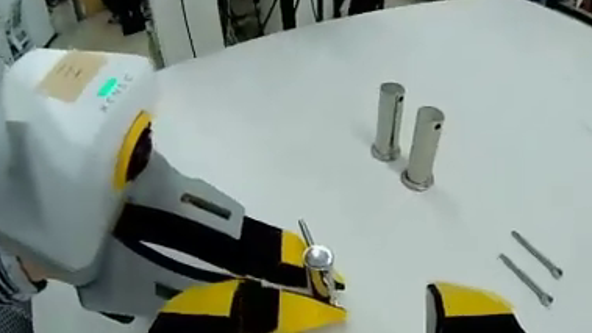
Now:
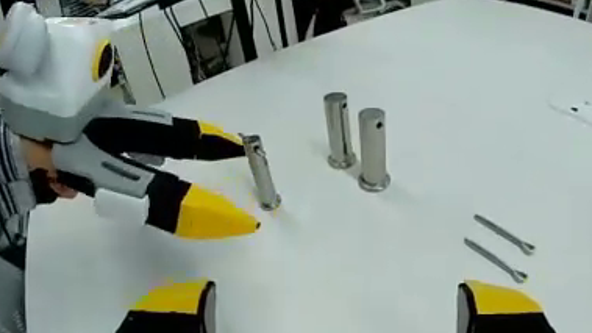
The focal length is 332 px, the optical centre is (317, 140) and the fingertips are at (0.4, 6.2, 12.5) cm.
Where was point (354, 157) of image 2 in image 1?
[400, 151]
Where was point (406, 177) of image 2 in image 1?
[449, 180]
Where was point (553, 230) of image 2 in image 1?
[580, 258]
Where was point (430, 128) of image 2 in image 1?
[474, 132]
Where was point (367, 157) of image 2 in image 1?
[416, 155]
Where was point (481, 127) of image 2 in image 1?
[523, 139]
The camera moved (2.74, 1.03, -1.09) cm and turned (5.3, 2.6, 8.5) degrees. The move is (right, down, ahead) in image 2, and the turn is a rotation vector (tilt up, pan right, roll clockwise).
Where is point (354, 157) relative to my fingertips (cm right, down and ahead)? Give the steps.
In image 1: (400, 151)
Lens distortion: small
With the camera's turn undone = (400, 151) rotated by (-5.3, -2.6, -8.5) degrees = (388, 170)
Shift in x = 388 - 354 = 34 px
Pixels from centre = 388 - 317 = 71 px
Depth = (focal length × move right - pixels from centre × move ahead) / shift = (332 × 2.74 - 71 × (-1.09)) / 34 = (909.68 - (-77.39)) / 34 = 987.07 / 34 = 29.0 cm
Right of the camera = (x - centre x) × depth / focal length = (354 - 317) × 29.0 / 332 = 3.2 cm
Down from the camera = (y - centre y) × depth / focal length = (157 - 140) × 29.0 / 332 = 1.5 cm
From the fingertips = (right, down, depth) - fingertips = (3.2, 1.5, 29.0) - (0.4, 6.2, 12.5) = (2.8, -4.7, 16.5) cm
If I closed now, would that point be between the fingertips? no
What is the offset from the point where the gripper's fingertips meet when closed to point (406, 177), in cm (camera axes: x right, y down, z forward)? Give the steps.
In image 1: (449, 180)
Lens distortion: too large to triangulate
Estimated depth ≈ 27.1 cm
Right of the camera ≈ 7.5 cm
Down from the camera ≈ 3.1 cm
From the fingertips = (right, down, depth) - fingertips = (7.5, 3.1, 27.1) - (0.4, 6.2, 12.5) = (7.1, -3.1, 14.6) cm
If I closed now, would that point be between the fingertips? no
